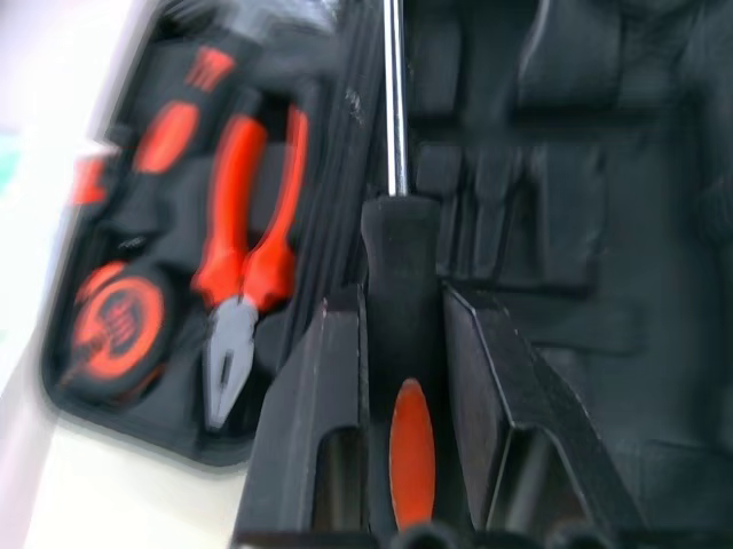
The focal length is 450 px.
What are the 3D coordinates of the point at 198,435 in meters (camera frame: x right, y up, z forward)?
(-0.065, -0.062, 0.177)

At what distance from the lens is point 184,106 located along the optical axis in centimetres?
22.3

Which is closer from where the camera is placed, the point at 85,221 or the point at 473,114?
the point at 473,114

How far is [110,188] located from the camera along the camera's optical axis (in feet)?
0.737

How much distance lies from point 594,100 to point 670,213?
5.1 centimetres

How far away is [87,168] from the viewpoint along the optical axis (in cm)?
23.2

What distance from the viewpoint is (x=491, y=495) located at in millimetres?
65

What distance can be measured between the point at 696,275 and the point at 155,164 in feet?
0.753

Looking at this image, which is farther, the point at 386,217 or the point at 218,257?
the point at 218,257

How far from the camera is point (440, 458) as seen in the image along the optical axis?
0.084 m

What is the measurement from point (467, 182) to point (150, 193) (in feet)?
0.489

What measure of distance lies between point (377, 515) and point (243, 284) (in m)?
0.128

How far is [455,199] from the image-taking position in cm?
16.8

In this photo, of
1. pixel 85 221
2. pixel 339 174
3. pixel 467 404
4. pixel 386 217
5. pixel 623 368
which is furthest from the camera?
pixel 85 221

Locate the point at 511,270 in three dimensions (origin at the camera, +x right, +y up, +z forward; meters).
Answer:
(0.052, 0.002, 0.162)

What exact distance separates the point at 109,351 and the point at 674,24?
0.849 feet

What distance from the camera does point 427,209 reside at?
98 mm

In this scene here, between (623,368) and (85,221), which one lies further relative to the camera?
(85,221)

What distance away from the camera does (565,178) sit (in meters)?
0.154

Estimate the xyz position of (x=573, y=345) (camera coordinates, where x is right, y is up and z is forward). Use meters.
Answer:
(0.069, -0.023, 0.150)

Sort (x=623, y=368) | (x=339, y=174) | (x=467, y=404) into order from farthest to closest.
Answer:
(x=339, y=174)
(x=623, y=368)
(x=467, y=404)

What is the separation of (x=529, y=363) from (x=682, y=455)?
0.103 m

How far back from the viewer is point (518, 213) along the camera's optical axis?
0.162m
